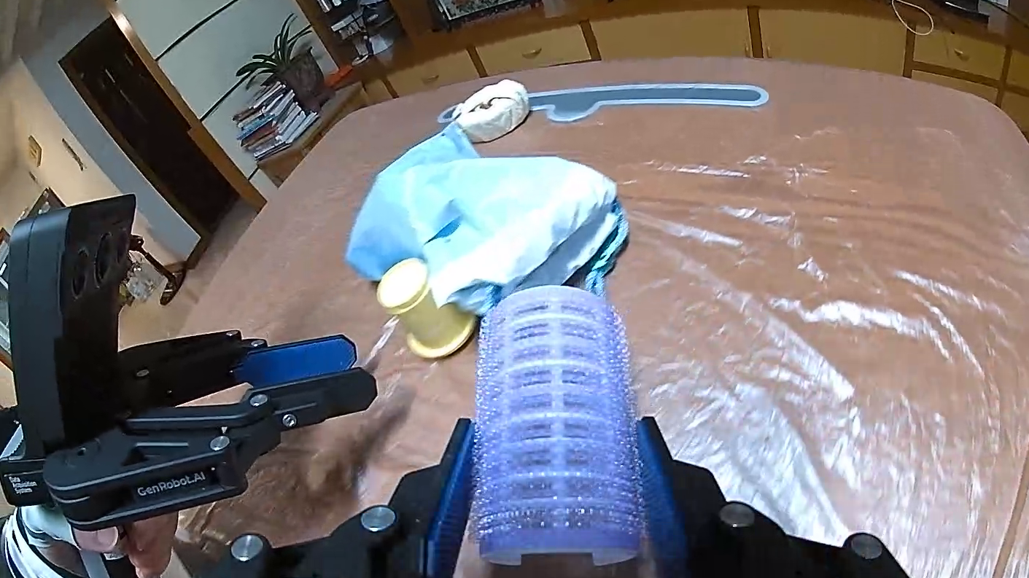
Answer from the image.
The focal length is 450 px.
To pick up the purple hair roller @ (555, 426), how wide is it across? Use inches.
roughly 1.6 inches
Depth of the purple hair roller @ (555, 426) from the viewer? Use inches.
That's 3.9 inches.
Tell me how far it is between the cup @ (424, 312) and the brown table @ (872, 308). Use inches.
About 7.4 inches, straight-line.
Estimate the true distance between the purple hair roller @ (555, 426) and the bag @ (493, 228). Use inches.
About 3.9 inches, straight-line.
